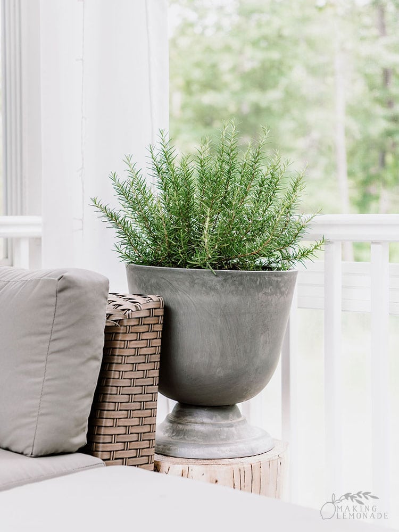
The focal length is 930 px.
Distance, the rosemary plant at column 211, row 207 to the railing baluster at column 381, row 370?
0.59 meters.
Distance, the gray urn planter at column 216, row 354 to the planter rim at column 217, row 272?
0.19 meters.
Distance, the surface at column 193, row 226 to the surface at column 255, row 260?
0.17 meters.
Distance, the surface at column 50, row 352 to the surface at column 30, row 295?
0.14 meters.
